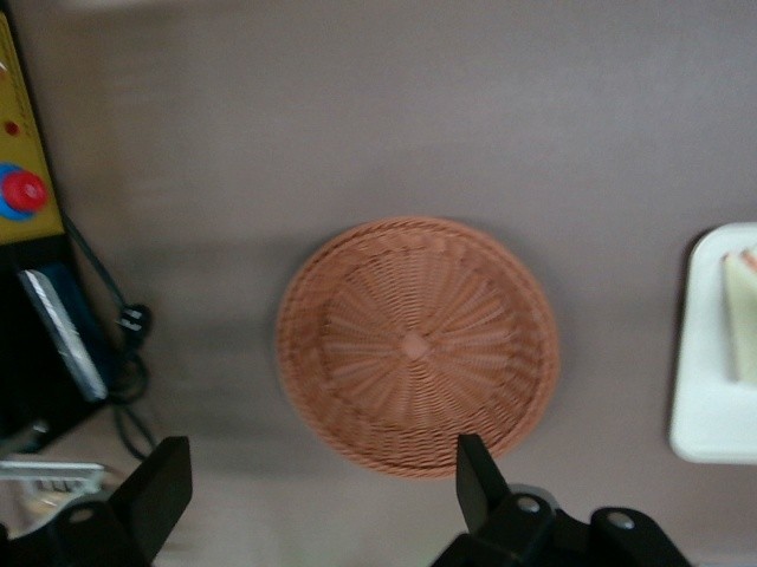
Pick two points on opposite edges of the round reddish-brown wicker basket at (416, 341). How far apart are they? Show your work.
True size ≈ 29.1 cm
Edge pixels: (289, 396), (543, 295)
Size in pixels = √((543 − 289)² + (396 − 295)²) = 273 px
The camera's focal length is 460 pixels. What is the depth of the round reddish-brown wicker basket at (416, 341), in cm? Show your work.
Depth = focal length × true size / size in pixels = 460 × 29.1 / 273 = 49.0 cm
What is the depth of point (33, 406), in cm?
48.9
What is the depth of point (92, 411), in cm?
56.2
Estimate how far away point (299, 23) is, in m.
0.46
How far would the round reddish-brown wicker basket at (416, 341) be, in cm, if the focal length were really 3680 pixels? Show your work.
Depth = focal length × true size / size in pixels = 3680 × 29.1 / 273 = 392.3 cm
